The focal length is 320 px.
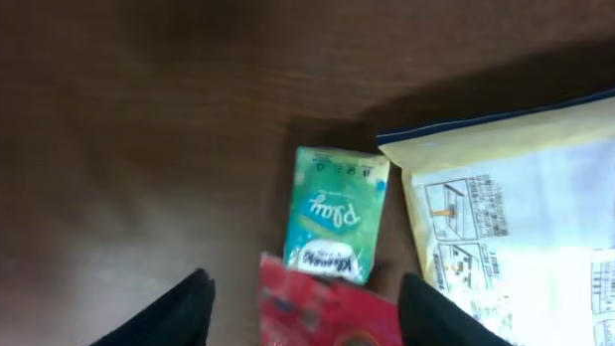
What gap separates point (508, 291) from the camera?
161mm

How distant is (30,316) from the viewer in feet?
1.011

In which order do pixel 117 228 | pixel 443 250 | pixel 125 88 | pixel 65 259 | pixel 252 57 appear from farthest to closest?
1. pixel 65 259
2. pixel 117 228
3. pixel 125 88
4. pixel 252 57
5. pixel 443 250

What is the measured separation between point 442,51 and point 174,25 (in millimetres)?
174

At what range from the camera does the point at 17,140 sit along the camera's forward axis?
27.0cm

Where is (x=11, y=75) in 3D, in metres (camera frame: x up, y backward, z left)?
(0.080, -0.258, 0.243)

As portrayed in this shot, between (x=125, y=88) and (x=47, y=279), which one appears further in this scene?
(x=47, y=279)

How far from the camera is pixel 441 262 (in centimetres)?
17.1

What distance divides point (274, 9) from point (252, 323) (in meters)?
0.224

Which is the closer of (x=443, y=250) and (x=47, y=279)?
(x=443, y=250)

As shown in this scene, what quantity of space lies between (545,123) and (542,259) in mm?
64

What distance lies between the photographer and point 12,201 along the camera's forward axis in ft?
0.932

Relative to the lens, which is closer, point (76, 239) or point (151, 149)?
point (151, 149)

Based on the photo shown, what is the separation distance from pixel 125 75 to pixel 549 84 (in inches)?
10.69

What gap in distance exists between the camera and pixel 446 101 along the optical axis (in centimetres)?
18.6

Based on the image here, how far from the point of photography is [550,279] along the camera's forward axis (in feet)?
0.505

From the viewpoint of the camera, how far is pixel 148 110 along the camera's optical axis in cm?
23.4

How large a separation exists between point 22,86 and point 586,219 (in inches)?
15.24

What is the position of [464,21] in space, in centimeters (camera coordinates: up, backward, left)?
(8.3, -17.6, -8.6)

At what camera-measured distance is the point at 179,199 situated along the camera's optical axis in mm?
241

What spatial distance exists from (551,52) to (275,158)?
16.7 centimetres

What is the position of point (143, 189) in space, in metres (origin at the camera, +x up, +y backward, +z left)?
(-0.013, -0.247, 0.127)

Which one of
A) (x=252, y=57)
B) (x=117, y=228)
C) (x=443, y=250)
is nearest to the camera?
(x=443, y=250)
